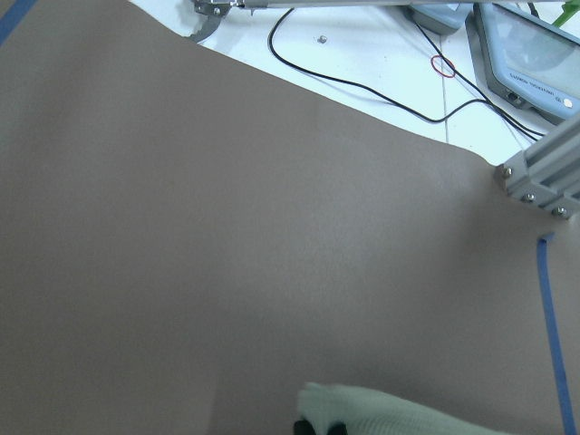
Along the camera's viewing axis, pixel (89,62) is 258 mm out.
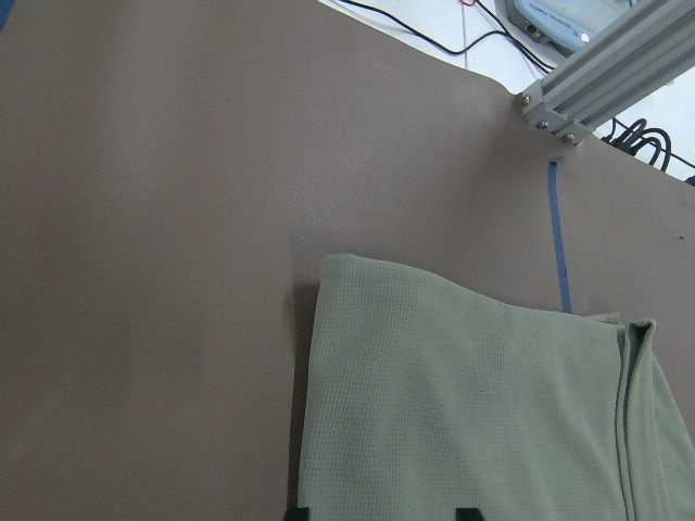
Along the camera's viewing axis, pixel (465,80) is 422 mm out.
